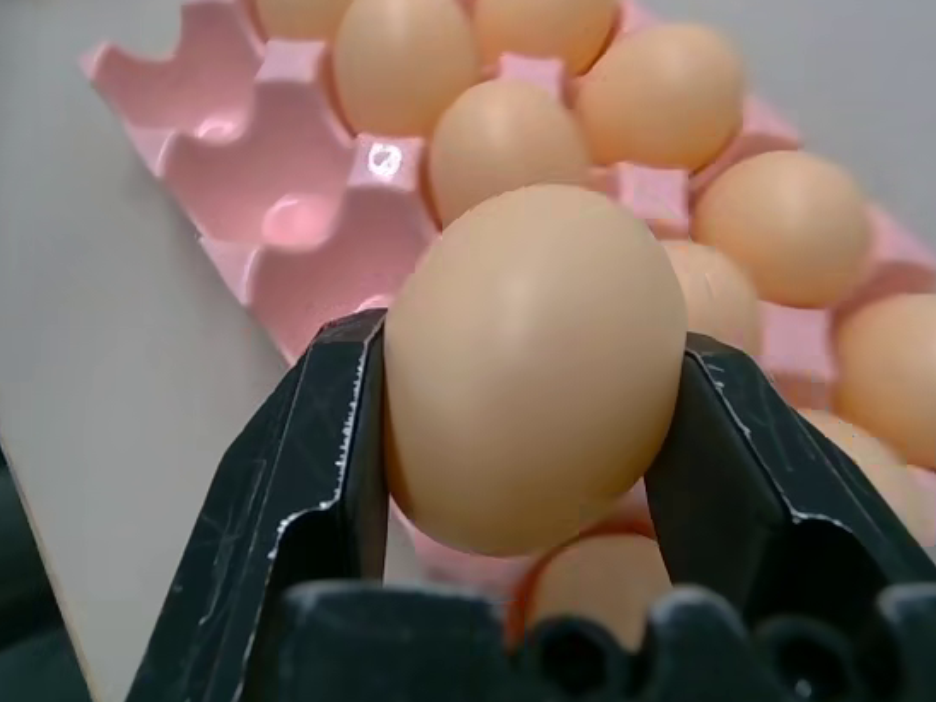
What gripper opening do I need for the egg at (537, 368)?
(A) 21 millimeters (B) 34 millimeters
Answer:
(B)
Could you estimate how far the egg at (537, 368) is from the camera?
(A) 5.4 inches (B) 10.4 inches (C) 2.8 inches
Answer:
(C)
